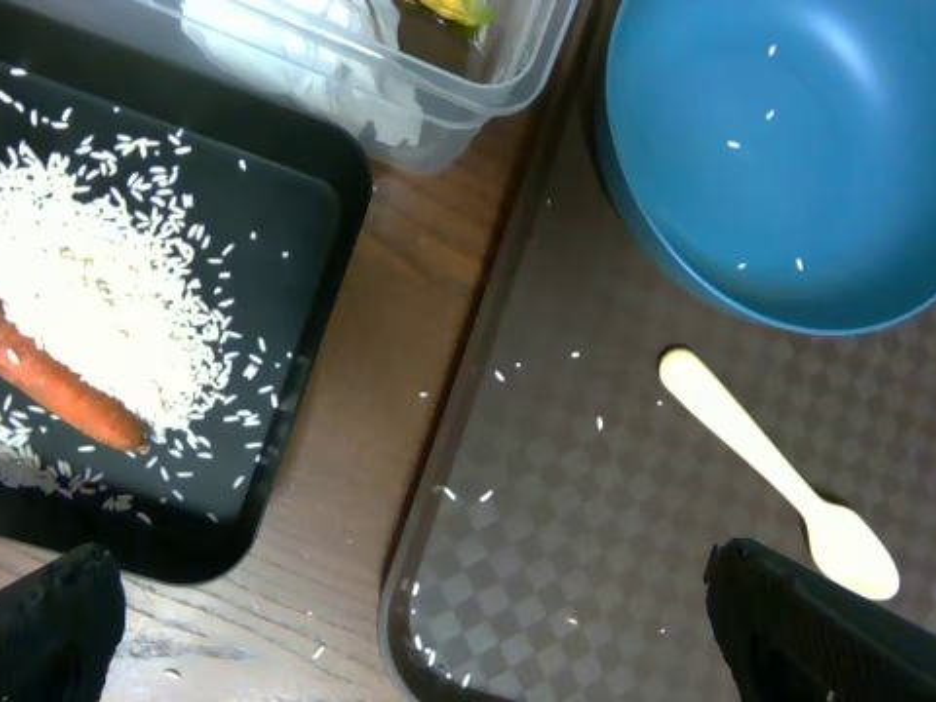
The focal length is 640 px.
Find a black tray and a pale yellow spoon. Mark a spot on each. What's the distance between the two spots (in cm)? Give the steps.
Black tray: at (273, 168), depth ≈ 28.6 cm
Pale yellow spoon: at (855, 558), depth ≈ 31.1 cm
Gap across the image ≈ 33.7 cm
Depth gap = 31.1 - 28.6 = 2.5 cm
Total distance = sqrt(gap across the image^2 + depth gap^2) = sqrt(33.7^2 + 2.5^2) = 33.8 cm
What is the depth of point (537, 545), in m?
0.291
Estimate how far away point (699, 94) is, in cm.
32.2
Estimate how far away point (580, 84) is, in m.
0.314
